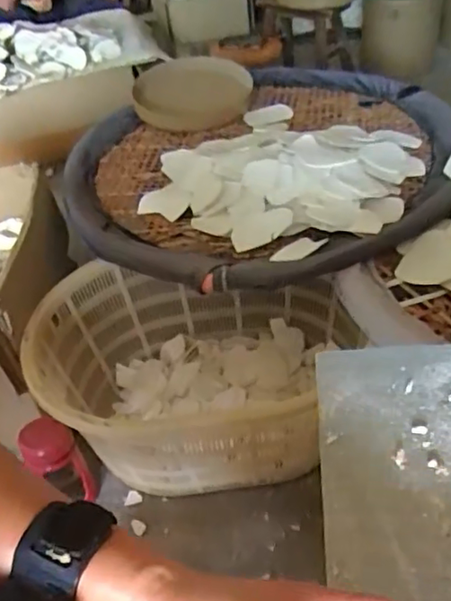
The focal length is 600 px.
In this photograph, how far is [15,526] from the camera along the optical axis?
0.992 ft

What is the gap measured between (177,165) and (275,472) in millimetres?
739

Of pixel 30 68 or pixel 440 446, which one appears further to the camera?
pixel 30 68

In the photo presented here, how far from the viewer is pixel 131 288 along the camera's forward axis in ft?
4.03

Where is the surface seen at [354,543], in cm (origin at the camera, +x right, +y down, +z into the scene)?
(8.6, 16.2, 38.6)

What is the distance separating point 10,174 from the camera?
1.36 metres

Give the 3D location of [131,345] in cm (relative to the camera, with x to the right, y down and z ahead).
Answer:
(-19.8, 9.7, 127.9)

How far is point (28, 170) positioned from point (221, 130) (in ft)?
1.67

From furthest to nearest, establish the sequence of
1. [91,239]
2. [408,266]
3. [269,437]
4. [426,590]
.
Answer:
[91,239] → [408,266] → [269,437] → [426,590]

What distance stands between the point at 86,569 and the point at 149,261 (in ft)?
2.82

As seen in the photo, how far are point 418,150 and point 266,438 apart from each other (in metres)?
0.74

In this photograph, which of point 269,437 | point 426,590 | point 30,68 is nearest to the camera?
point 426,590

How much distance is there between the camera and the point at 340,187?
1130 millimetres

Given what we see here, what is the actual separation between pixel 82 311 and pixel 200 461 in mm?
411

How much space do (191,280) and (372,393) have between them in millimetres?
603

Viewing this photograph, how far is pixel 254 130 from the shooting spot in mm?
1548

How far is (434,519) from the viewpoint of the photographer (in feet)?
1.27

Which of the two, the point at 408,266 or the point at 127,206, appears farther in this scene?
the point at 127,206

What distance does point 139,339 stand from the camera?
127.8cm

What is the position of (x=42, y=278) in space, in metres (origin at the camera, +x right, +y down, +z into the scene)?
(-0.427, -0.049, 1.429)

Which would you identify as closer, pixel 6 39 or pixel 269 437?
pixel 269 437

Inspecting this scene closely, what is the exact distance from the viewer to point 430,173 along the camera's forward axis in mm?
1160

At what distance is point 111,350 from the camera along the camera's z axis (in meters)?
1.25
